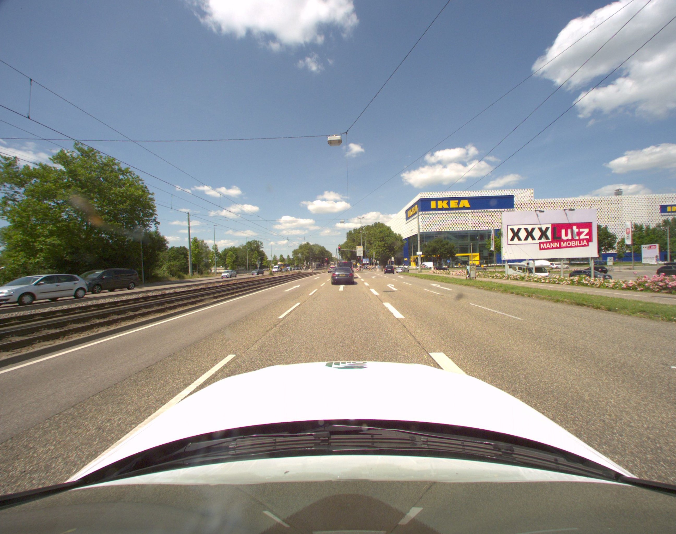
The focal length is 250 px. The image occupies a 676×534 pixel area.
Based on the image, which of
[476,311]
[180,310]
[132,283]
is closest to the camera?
[476,311]

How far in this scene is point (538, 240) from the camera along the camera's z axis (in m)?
22.2

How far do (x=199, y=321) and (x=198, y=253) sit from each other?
5107 centimetres

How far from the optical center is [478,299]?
1089 cm

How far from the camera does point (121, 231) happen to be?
28.2 meters

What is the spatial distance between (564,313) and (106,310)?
1602 cm

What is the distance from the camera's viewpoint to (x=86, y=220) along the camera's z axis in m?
27.4

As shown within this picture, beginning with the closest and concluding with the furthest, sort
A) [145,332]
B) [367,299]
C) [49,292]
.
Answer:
[145,332]
[367,299]
[49,292]

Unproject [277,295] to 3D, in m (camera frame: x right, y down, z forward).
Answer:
(-3.43, 1.57, 13.31)

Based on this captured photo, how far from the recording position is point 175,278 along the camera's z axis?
41.1 m

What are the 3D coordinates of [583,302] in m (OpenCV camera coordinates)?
(8.47, 1.29, 8.90)

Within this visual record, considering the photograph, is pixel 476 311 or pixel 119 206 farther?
pixel 119 206

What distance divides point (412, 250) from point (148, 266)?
6536 cm

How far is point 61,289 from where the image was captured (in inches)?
532

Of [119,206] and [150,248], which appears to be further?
[150,248]

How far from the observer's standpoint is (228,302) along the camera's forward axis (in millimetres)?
10959

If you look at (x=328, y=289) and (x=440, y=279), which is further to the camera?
(x=440, y=279)

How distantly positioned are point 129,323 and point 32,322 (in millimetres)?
3481

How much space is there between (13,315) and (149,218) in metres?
27.6

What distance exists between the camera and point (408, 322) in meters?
6.51

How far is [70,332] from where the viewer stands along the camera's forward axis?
6.40 meters

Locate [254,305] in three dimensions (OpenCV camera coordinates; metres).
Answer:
(-3.48, 1.57, 10.02)

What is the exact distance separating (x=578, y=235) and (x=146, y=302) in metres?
31.8
